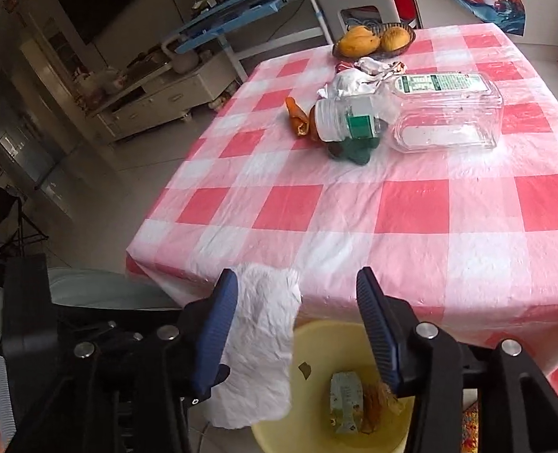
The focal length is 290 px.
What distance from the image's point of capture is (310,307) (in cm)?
21.1

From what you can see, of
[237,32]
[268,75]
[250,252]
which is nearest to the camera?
[250,252]

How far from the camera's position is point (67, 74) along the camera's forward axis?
2.360 metres

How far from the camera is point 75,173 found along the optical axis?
270.2 cm

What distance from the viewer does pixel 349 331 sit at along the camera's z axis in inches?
15.20

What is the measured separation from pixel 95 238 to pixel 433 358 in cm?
179.6

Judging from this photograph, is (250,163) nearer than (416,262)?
No

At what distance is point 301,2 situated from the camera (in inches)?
46.76

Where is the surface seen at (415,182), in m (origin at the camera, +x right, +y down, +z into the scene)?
(0.111, -0.035, 0.219)

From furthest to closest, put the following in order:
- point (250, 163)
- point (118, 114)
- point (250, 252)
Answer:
point (118, 114) > point (250, 163) > point (250, 252)

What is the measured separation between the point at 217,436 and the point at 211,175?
580 mm

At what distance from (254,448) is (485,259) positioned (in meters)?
0.603

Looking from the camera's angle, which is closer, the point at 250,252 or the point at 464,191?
the point at 464,191

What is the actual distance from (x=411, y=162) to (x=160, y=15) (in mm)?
2105

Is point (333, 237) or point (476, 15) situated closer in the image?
point (333, 237)

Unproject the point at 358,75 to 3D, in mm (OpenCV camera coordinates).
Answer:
(85, -163, 282)

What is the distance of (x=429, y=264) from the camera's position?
17.2 centimetres

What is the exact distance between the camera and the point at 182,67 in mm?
1445

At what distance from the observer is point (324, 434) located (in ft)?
1.357

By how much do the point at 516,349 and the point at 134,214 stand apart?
1574mm

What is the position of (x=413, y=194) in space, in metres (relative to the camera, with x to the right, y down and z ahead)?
(0.106, -0.024, 0.213)

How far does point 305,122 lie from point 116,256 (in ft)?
4.121

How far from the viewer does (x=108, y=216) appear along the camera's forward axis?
154.6cm
